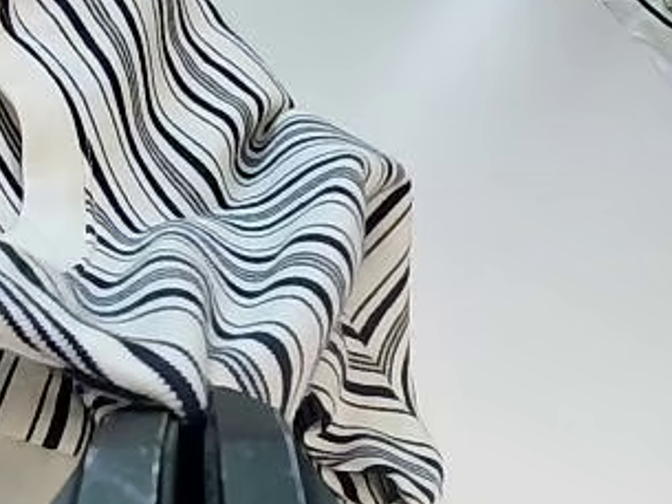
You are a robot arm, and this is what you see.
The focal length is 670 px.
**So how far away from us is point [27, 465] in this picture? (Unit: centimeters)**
I'd estimate 14.2 cm.

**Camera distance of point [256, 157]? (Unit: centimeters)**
Close to 19.3 cm.

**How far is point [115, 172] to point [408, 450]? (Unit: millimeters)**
Around 118 mm.

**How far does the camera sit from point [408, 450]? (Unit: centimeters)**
Maybe 19.4 cm.

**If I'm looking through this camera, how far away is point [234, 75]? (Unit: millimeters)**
It's about 210 mm away.

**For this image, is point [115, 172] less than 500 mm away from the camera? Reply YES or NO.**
YES

